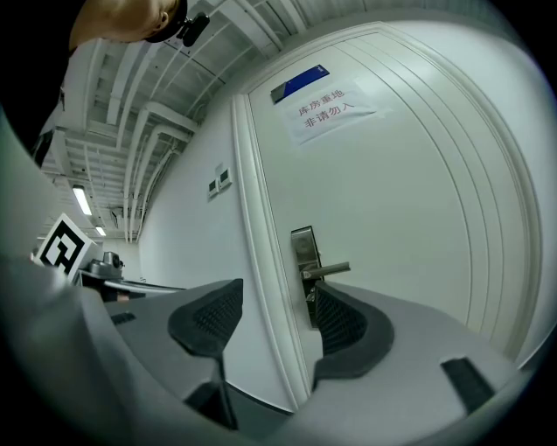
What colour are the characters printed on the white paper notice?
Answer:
Red
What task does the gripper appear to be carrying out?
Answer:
It appears to be reaching for the handle to open the door.
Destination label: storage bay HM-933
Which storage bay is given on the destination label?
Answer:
HM-933
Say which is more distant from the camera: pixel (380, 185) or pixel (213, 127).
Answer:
pixel (213, 127)
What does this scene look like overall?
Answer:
A wide-angle view shows a gripper's two jaws in front of a closed pale door with a metal handle and a paper notice on it. The door is set in a white wall, and white pipes and beams run across the ceiling. A black-and-white square marker is visible on the left.
